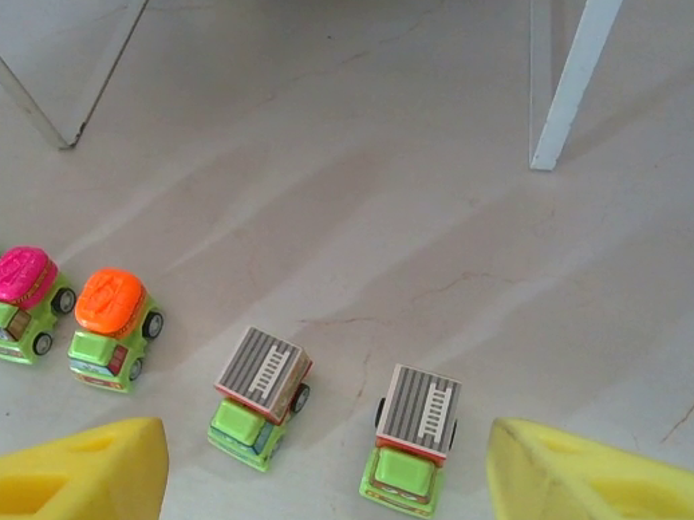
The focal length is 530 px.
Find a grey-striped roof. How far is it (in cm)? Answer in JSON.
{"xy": [420, 413], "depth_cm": 19.1}
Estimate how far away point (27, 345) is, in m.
0.25
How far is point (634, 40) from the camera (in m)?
0.31
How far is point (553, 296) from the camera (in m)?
0.24
